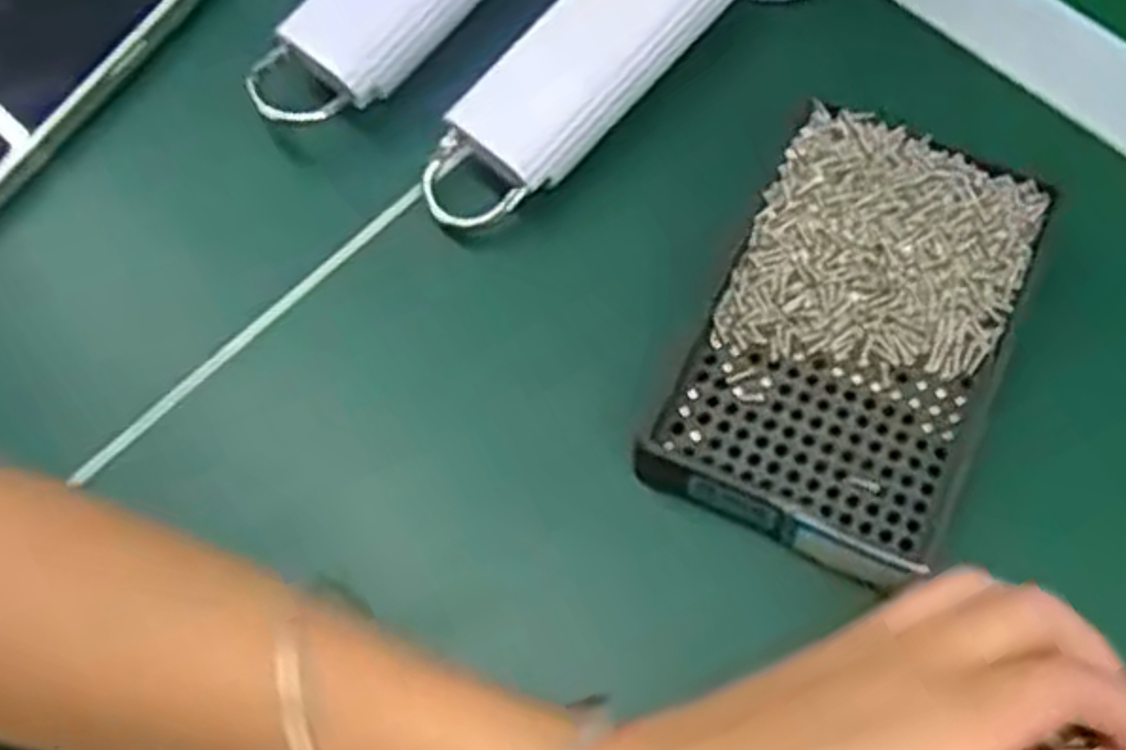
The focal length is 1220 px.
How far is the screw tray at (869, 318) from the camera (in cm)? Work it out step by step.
Opposite edges: (952, 148), (770, 538)
Real size ≈ 12.8 cm
Size in pixels = sqrt((952 - 770)^2 + (538 - 148)^2) = 430 px
Depth = focal length * real size / size in pixels = 1220 * 12.8 / 430 = 36.3 cm
